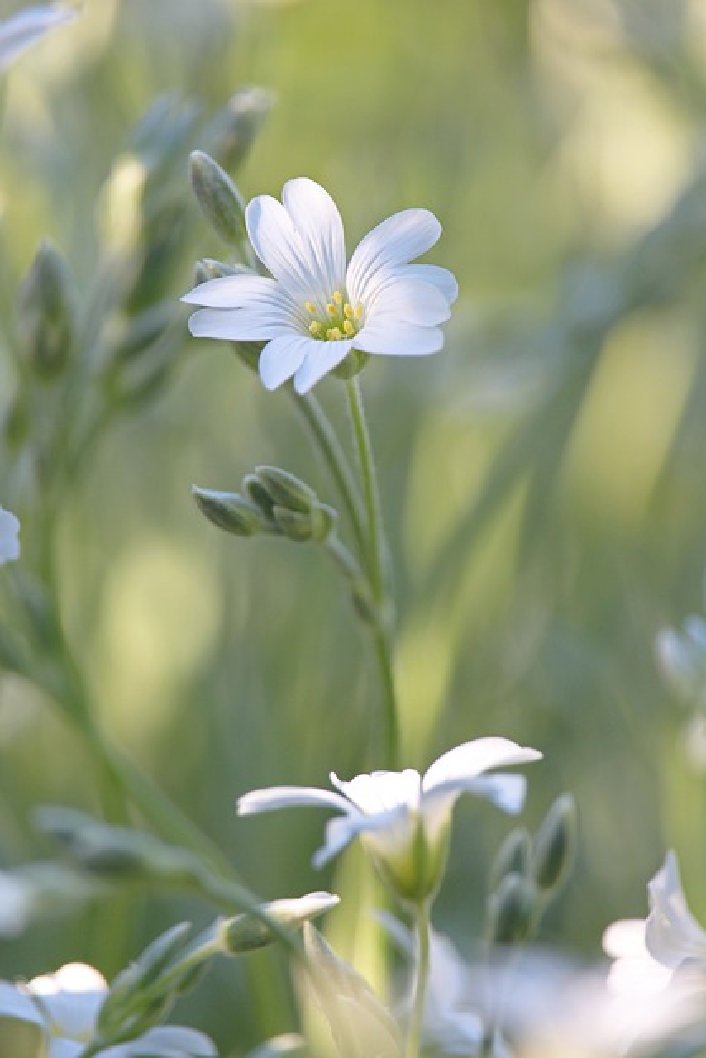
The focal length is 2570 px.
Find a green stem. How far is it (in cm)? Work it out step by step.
Location: (377, 574)
Endpoints: (357, 379), (394, 766)
Size in the image = √((394 − 357)² + (766 − 379)²) = 389 px
Physical size ≈ 2.7 cm
Depth = focal length × physical size ÷ size in the image = 2570 × 2.7 ÷ 389 = 17.8 cm
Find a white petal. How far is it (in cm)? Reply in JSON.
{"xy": [477, 761], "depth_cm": 15.4}
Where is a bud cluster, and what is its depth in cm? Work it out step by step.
Location: (531, 873)
Endpoints: (495, 943), (571, 795)
Size in the image = √((571 − 495)² + (943 − 795)²) = 166 px
Physical size ≈ 1.1 cm
Depth = focal length × physical size ÷ size in the image = 2570 × 1.1 ÷ 166 = 17.0 cm
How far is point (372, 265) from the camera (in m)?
0.17
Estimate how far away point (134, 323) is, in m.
0.21
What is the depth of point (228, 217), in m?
0.17
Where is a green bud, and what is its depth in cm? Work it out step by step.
Location: (47, 313)
Endpoints: (47, 377), (48, 243)
Size in the image = √((48 − 47)² + (377 − 243)²) = 134 px
Physical size ≈ 1.1 cm
Depth = focal length × physical size ÷ size in the image = 2570 × 1.1 ÷ 134 = 21.1 cm
